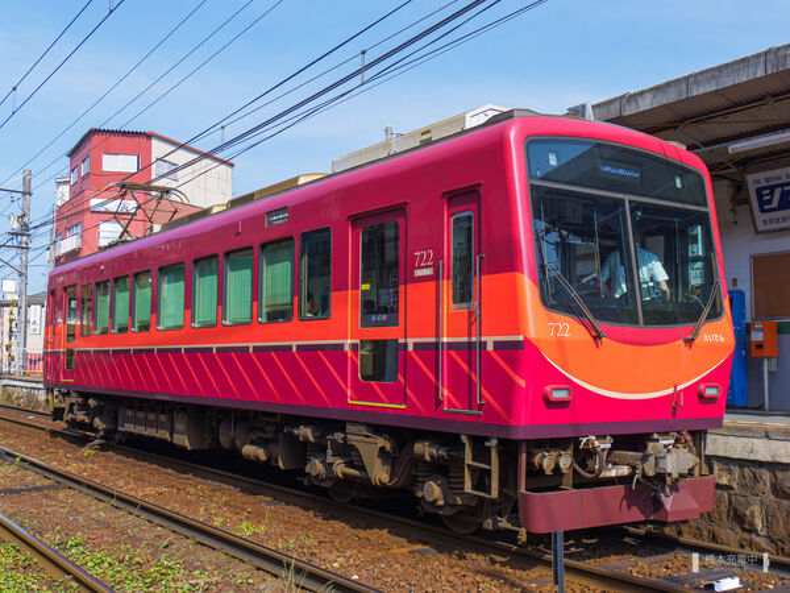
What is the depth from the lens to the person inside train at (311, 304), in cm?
799.2
